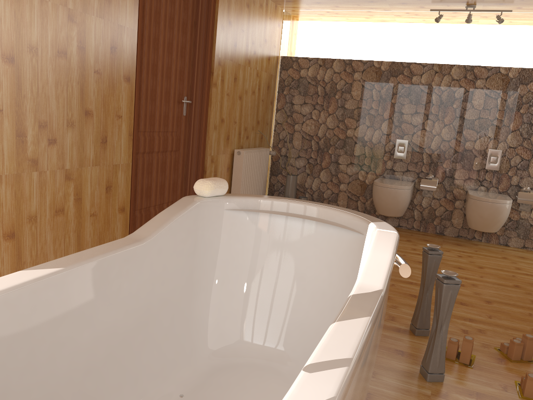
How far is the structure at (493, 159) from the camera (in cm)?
450.0
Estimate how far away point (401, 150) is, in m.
4.801
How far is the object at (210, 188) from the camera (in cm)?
195.2
